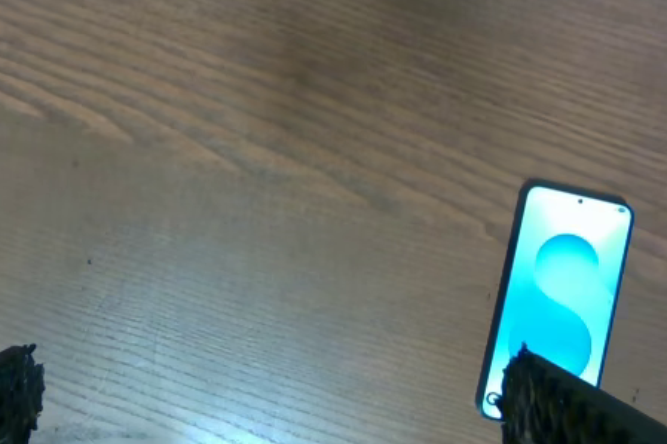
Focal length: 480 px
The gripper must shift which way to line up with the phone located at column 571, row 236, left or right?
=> right
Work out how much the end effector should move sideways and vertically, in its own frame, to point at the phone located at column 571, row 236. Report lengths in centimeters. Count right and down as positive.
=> [19.5, 8.4]
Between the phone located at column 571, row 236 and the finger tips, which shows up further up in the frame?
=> the phone located at column 571, row 236
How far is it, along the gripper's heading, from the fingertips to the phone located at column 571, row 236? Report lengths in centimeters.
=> 20.4
